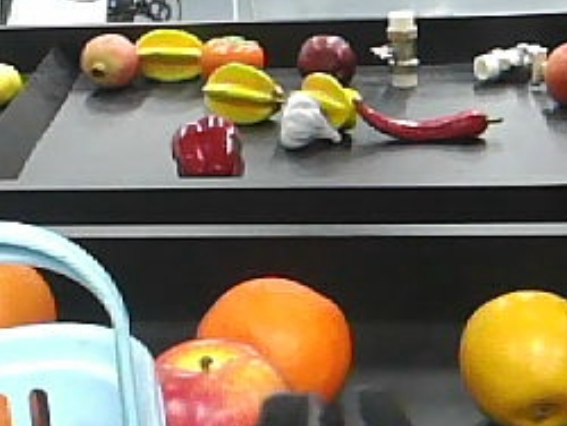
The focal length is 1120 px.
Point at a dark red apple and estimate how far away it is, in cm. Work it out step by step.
Location: (323, 53)
Endpoints: (300, 49), (357, 63)
Apparent size = √((357 − 300)² + (63 − 49)²) = 59 px
True size ≈ 7.6 cm
Depth = focal length × true size / apparent size = 1120 × 7.6 / 59 = 144.3 cm
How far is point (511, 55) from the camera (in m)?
1.46
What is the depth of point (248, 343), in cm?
65.5
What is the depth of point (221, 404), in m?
0.57
